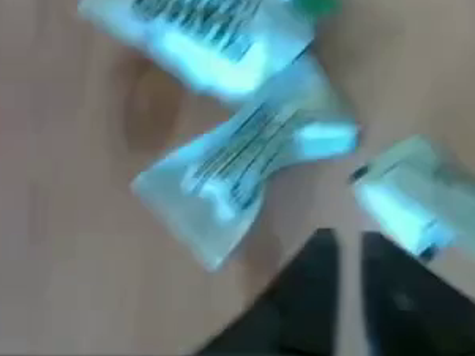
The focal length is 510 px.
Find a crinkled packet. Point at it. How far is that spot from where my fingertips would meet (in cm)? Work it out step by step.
Where the fingertips would meet: pixel (355, 260), depth: about 11.0 cm
Crinkled packet: pixel (292, 126), depth: about 14.7 cm
Forward = object depth - fingertip depth = 14.7 - 11.0 = 3.7 cm
Right of the fingertips: about -1.5 cm
Down from the fingertips: about -3.2 cm
Distance = sqrt(forward^2 + right^2 + down^2) = sqrt(3.7^2 + (-1.5)^2 + (-3.2)^2) = 5.1 cm
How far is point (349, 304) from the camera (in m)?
0.143
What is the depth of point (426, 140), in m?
0.156
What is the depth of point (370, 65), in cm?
16.1
